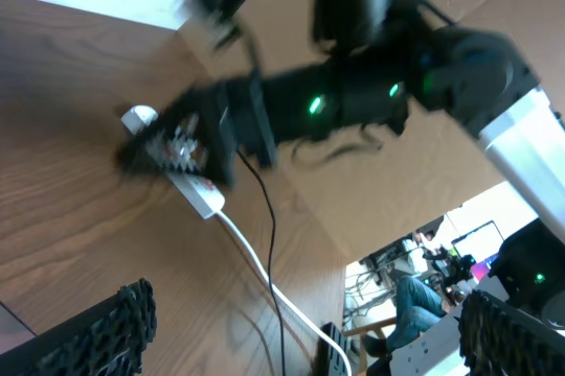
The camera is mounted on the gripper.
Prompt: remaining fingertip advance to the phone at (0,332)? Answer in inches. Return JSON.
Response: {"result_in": 4.3}

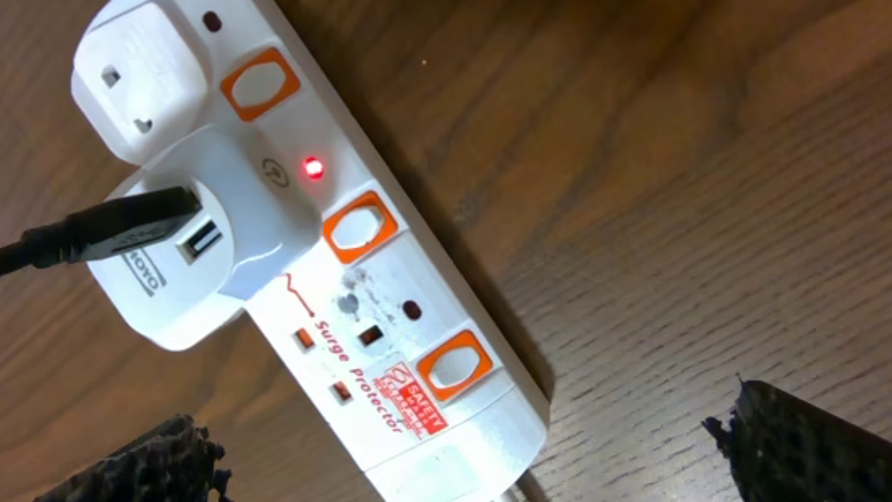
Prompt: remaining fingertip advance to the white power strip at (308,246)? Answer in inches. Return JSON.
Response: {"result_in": 2.6}

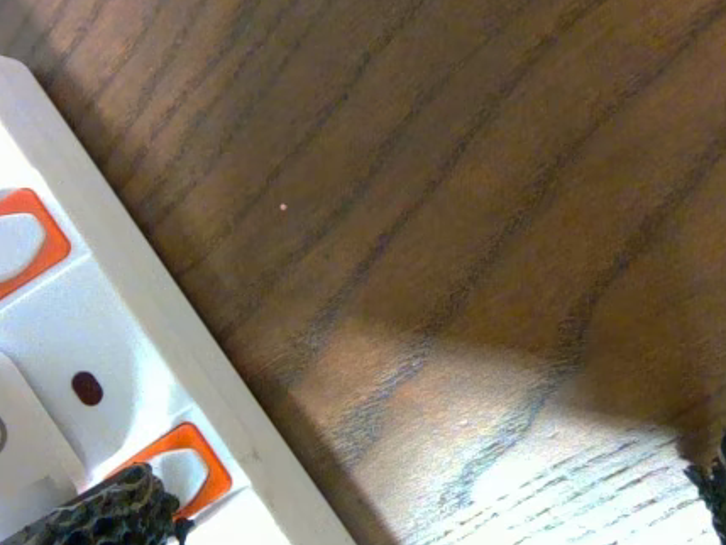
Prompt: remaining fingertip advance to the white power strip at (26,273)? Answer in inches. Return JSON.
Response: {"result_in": 0.9}

